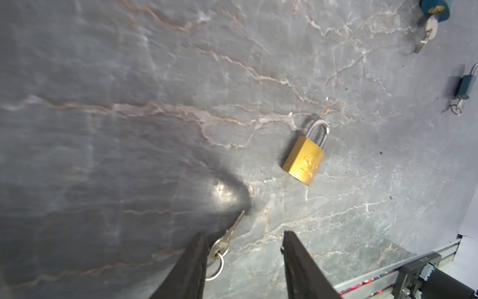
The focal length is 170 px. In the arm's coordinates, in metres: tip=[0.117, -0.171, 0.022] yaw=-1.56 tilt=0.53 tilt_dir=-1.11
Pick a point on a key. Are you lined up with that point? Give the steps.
Key: at (221, 245)
Spot straight below the gripper: (230, 228)
Gap right in the picture ≈ -0.006 m
Gap up in the picture ≈ -0.010 m
Picture right, in the arm's axes = (cos(yaw), sin(yaw)) = (cos(-1.56), sin(-1.56)) = (0.011, -1.000)
Picture up, in the arm's axes = (-sin(yaw), cos(yaw)) = (1.000, 0.011)
Move = gap right × picture right + gap up × picture up = -0.006 × (0.011, -1.000) + (-0.010) × (1.000, 0.011) = (-0.010, 0.006) m
New position = tip + move = (0.117, -0.171) + (-0.010, 0.006) = (0.107, -0.165) m
Distance to move = √((-0.010)² + 0.006²) = 0.012 m
Lined up (within 0.02 m)? 0.012 < 0.02, so yes
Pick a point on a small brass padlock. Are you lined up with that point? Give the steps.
Small brass padlock: at (306, 157)
Spot straight below the gripper: (230, 228)
Gap right in the picture ≈ 0.048 m
Gap up in the picture ≈ 0.040 m
Picture right, in the arm's axes = (cos(yaw), sin(yaw)) = (cos(-1.56), sin(-1.56)) = (0.011, -1.000)
Picture up, in the arm's axes = (-sin(yaw), cos(yaw)) = (1.000, 0.011)
Move = gap right × picture right + gap up × picture up = 0.048 × (0.011, -1.000) + 0.040 × (1.000, 0.011) = (0.041, -0.048) m
New position = tip + move = (0.117, -0.171) + (0.041, -0.048) = (0.158, -0.219) m
Distance to move = √(0.041² + (-0.048)²) = 0.063 m
Lined up (within 0.02 m)? 0.063 ≥ 0.02, so no
